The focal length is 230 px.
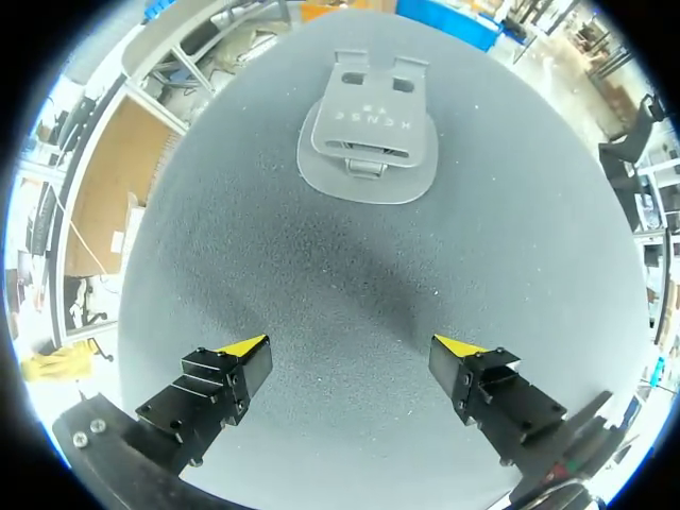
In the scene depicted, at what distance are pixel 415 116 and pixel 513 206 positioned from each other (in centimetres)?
9.1

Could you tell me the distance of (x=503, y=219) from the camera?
12.2cm

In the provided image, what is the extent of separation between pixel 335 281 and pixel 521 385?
0.103 m

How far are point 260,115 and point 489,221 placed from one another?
17.1 centimetres

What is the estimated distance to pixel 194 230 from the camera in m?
0.123

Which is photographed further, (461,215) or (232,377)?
(461,215)

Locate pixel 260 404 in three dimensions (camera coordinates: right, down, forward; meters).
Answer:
(-0.061, 0.097, 0.122)

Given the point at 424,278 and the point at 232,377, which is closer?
the point at 232,377

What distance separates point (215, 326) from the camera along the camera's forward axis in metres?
0.122

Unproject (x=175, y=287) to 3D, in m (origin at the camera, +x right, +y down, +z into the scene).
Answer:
(-0.124, 0.017, 0.123)

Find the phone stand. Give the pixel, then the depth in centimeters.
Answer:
(367, 132), 10.0 centimeters

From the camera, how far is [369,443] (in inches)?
4.78

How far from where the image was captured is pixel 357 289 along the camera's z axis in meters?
0.122

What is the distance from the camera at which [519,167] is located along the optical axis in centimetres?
12.3

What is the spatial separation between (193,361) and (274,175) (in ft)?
0.357

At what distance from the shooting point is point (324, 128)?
100 mm

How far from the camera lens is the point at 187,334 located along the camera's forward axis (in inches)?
4.82
